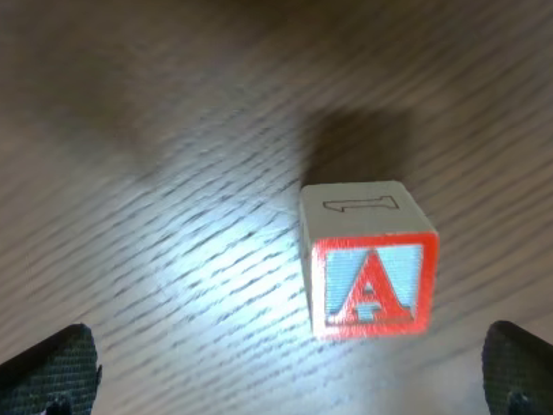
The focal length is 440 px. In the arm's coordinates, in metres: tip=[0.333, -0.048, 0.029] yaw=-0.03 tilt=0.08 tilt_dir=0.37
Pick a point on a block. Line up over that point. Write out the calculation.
Block: pixel (371, 238)
Going straight down, the gripper lands at: (273, 255)
Error right in the image ~ 0.020 m
Error up in the image ~ 0.022 m
Image right, in the arm's axes = (cos(yaw), sin(yaw)) = (cos(-0.03), sin(-0.03)) = (1.000, -0.030)
Image up, in the arm's axes = (-sin(yaw), cos(yaw)) = (0.030, 1.000)
Move = error right * image right + error up * image up = 0.020 * (1.000, -0.030) + 0.022 * (0.030, 1.000) = (0.021, 0.021) m
Goal = tip + move = (0.333, -0.048) + (0.021, 0.021) = (0.354, -0.027) m
Distance to move = sqrt(0.021**2 + 0.021**2) = 0.030 m
Lined up to begin with (within 0.02 m)? 0.030 >= 0.02, so no
